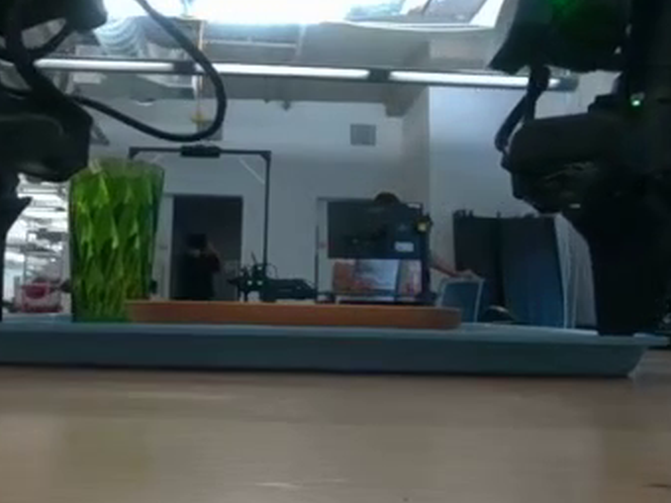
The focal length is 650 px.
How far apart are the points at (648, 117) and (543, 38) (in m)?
0.073
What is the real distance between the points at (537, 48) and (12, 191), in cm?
31.1
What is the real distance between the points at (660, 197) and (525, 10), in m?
0.127
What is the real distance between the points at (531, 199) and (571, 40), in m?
0.107
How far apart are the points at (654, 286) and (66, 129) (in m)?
0.322
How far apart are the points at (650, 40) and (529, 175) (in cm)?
10.9
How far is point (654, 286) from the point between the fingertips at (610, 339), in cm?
3.7
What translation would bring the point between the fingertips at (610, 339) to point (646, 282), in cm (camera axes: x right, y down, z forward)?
1.1, -3.3, -1.5
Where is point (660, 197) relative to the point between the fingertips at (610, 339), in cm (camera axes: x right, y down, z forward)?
1.6, -7.9, -1.9
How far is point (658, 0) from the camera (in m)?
0.374
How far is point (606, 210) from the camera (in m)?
0.351
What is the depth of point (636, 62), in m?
0.373
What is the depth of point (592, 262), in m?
0.369
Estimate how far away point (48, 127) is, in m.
0.292
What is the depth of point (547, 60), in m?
0.393
